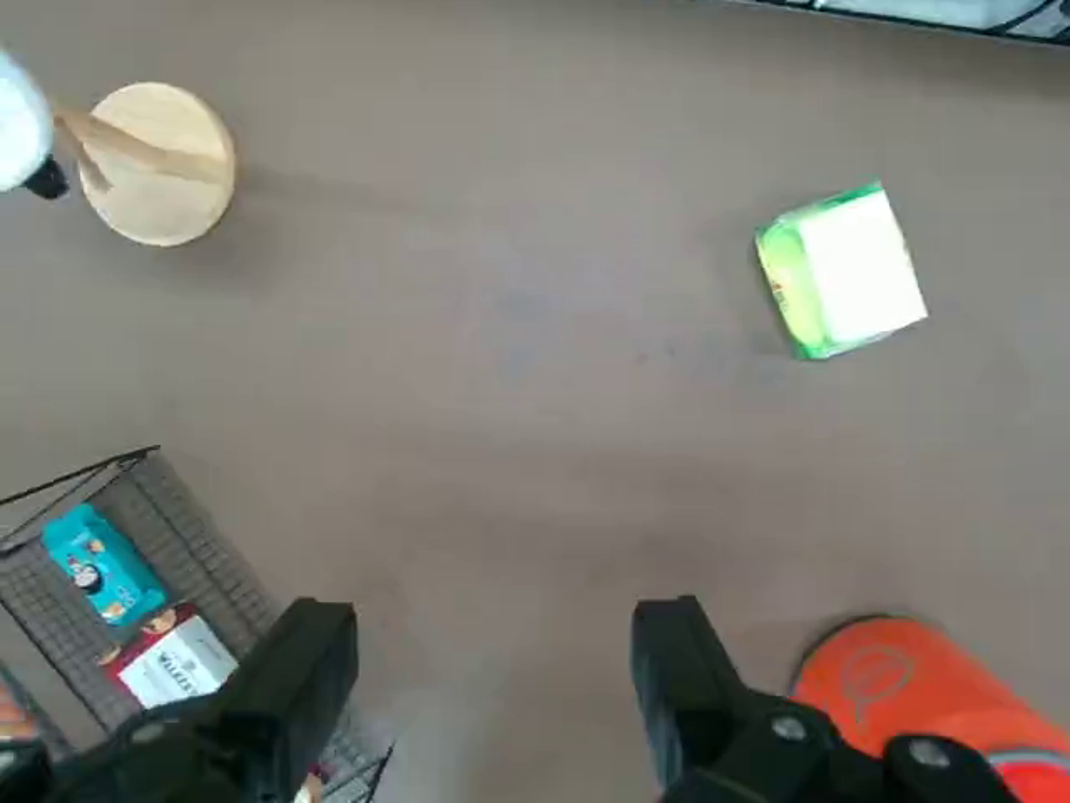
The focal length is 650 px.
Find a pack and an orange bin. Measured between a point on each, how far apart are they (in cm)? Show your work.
Pack: pixel (843, 271), depth ≈ 54.1 cm
Orange bin: pixel (910, 695), depth ≈ 51.5 cm
Difference in the image plane ≈ 34.8 cm
Depth difference = 54.1 - 51.5 = 2.6 cm
Straight-line distance = √(difference in the image plane² + depth difference²) = √(34.8² + 2.6²) = 34.9 cm
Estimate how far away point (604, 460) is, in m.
0.63
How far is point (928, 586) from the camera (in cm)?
63.4
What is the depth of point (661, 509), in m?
0.64
